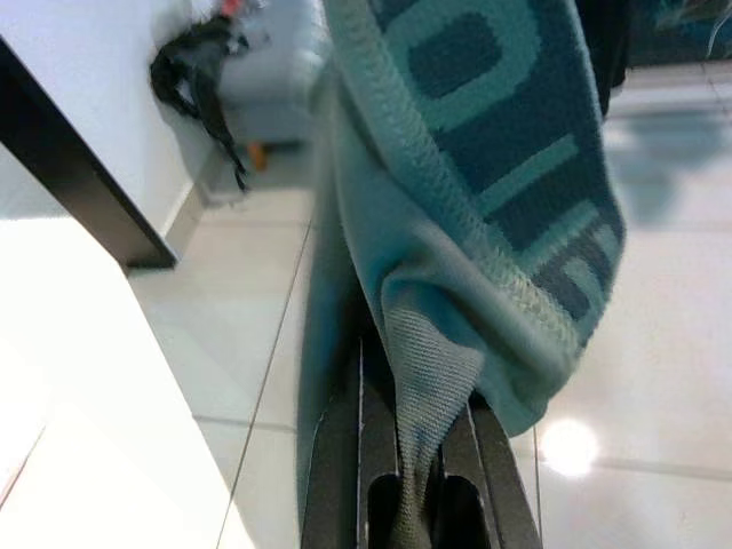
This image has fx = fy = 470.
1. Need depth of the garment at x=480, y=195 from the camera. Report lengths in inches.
approx. 3.4 in
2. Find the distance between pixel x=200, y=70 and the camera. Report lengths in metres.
approx. 1.010 m
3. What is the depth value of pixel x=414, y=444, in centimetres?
approx. 7.0 cm
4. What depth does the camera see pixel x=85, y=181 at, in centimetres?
approx. 93.3 cm
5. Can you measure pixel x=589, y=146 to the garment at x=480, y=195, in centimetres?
approx. 2.4 cm
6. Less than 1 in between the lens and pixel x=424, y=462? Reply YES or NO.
NO
